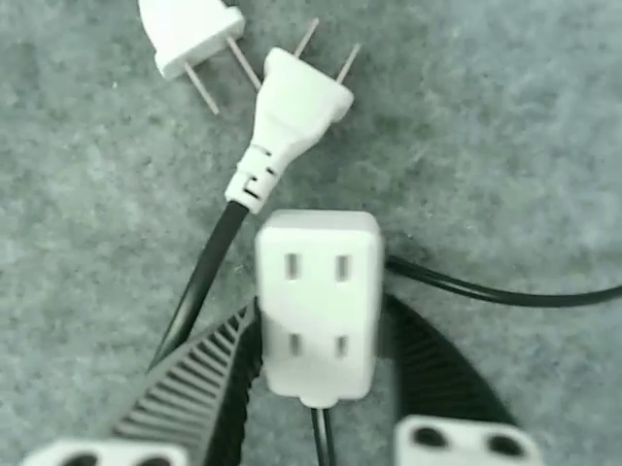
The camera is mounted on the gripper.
I need the width of the white outlet block seen at <321, 257>. (Unit: cm) Just the number. 2.9
How much length does the white outlet block seen at <321, 257> have? (Unit: cm) Just the number. 5.3
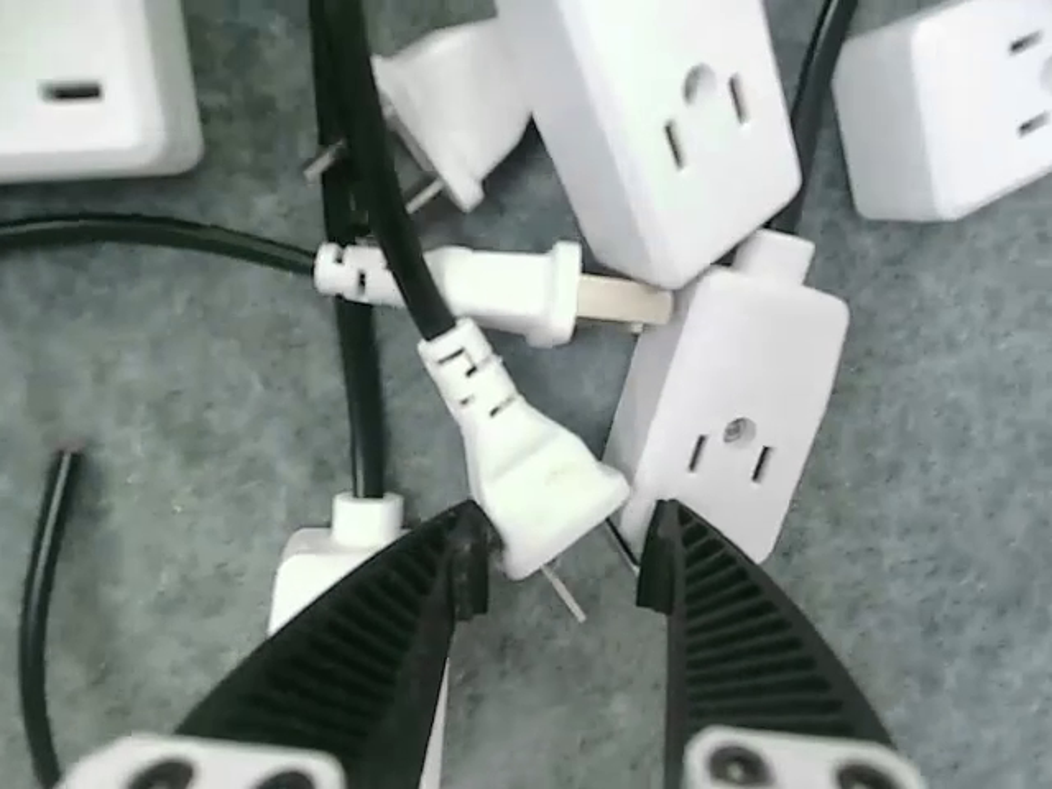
I need the width of the white two-prong plug seen at <454, 106>. (Unit: cm) Just the number. 1.8
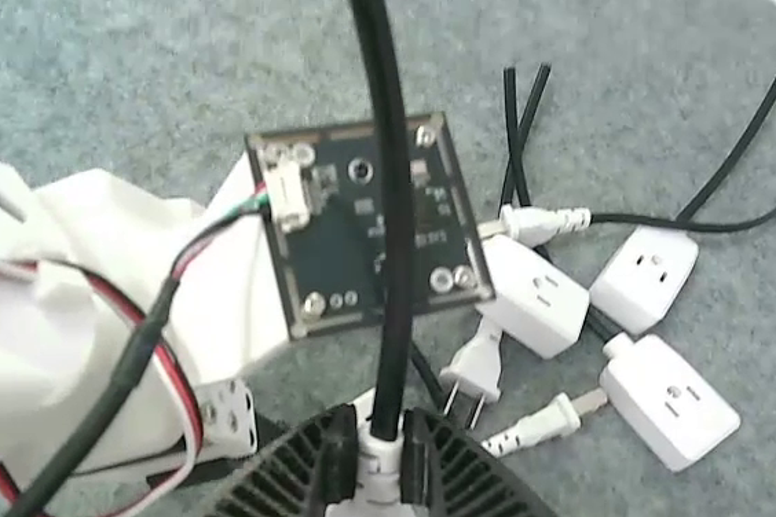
I need the width of the white plug seen at <661, 395>. (Unit: cm) Just the number. 3.4
